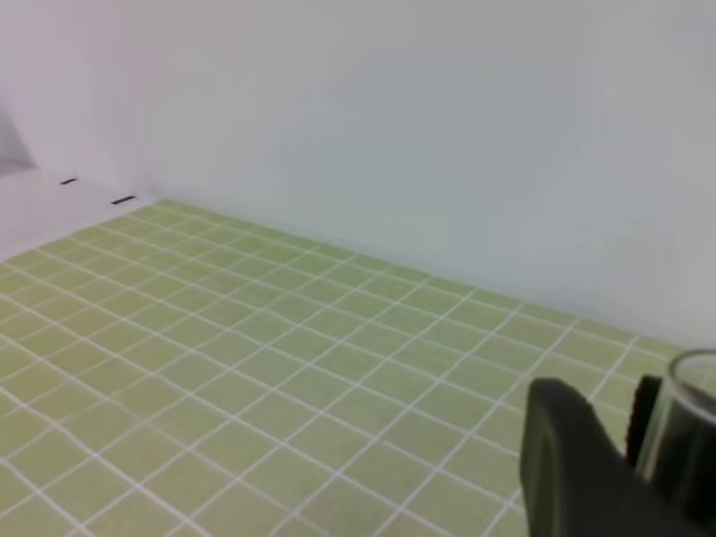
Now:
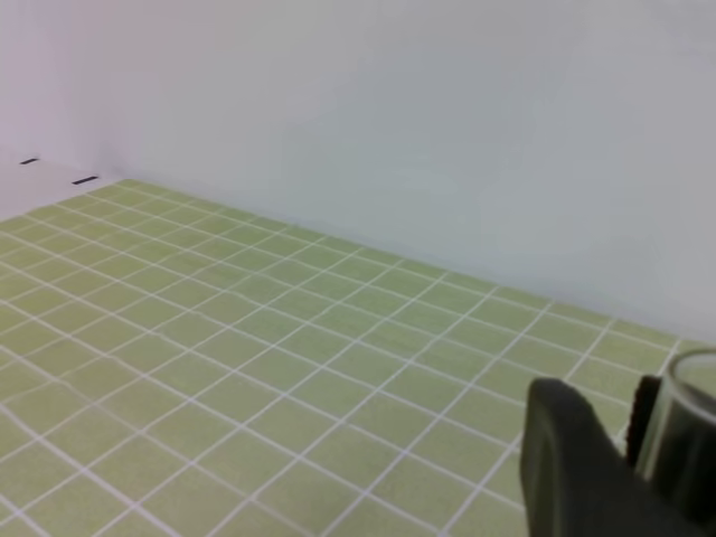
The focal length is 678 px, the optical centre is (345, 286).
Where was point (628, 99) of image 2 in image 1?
[645, 126]
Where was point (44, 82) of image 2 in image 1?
[83, 107]
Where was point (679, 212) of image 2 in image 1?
[698, 233]
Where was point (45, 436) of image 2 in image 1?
[99, 453]
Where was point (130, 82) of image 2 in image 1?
[166, 107]
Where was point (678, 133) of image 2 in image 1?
[695, 159]
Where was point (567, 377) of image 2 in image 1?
[591, 395]
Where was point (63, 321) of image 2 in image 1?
[110, 341]
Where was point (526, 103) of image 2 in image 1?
[547, 129]
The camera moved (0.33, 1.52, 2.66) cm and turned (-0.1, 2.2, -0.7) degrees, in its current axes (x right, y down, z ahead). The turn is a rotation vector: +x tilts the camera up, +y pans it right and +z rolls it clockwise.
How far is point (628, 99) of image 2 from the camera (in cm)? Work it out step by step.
Same point in image 1: (645, 126)
Lens distortion: small
Corrected for the turn = (645, 126) rotated by (0.1, -2.2, 0.7) degrees = (616, 131)
Disparity in y = 131 − 99 = 32 px
Pixels from centre = 131 − 286 = -155 px
Depth = (focal length × move down − pixels from centre × move ahead) ÷ disparity = (678 × 1.52 − (-155) × 2.66) ÷ 32 = (1030.56 − (-412.3)) ÷ 32 = 1442.86 ÷ 32 = 45.1 cm
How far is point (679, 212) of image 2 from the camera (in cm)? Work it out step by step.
Same point in image 1: (698, 233)
Lens distortion: small
Corrected for the turn = (698, 233) rotated by (0.1, -2.2, 0.7) degrees = (666, 237)
Disparity in y = 237 − 212 = 25 px
Pixels from centre = 237 − 286 = -49 px
Depth = (focal length × move down − pixels from centre × move ahead) ÷ disparity = (678 × 1.52 − (-49) × 2.66) ÷ 25 = (1030.56 − (-130.34)) ÷ 25 = 1160.9 ÷ 25 = 46.4 cm
